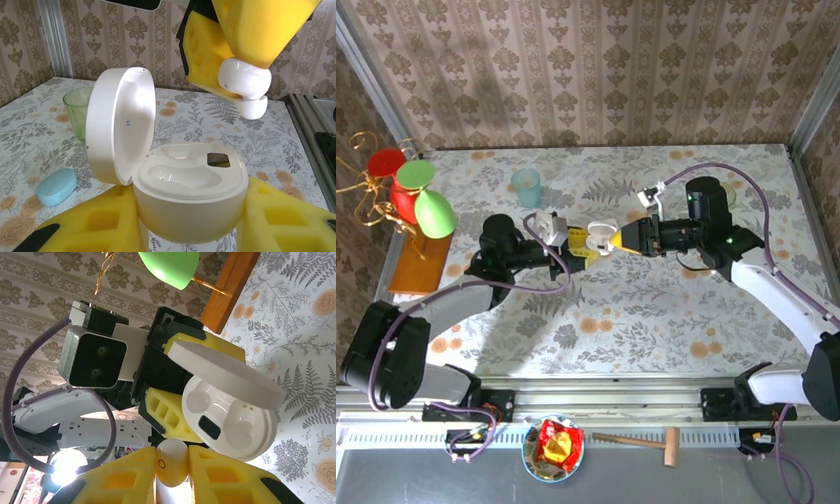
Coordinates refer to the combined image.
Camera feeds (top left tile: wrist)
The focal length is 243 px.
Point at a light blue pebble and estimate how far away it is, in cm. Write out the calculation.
Position in the image: (57, 186)
Endpoints: (49, 174), (66, 198)
Apparent size = sqrt((66 - 49)^2 + (198 - 174)^2) = 29 px
Real size ≈ 4.5 cm
Depth = focal length * real size / apparent size = 243 * 4.5 / 29 = 37.7 cm
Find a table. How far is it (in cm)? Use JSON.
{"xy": [24, 124], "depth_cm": 52.7}
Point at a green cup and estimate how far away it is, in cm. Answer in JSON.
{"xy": [80, 112], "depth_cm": 43.2}
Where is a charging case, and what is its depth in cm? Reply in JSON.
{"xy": [192, 187], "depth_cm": 7.3}
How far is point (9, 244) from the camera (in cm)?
30.0
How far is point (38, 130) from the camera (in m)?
0.51
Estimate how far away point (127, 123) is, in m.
0.09
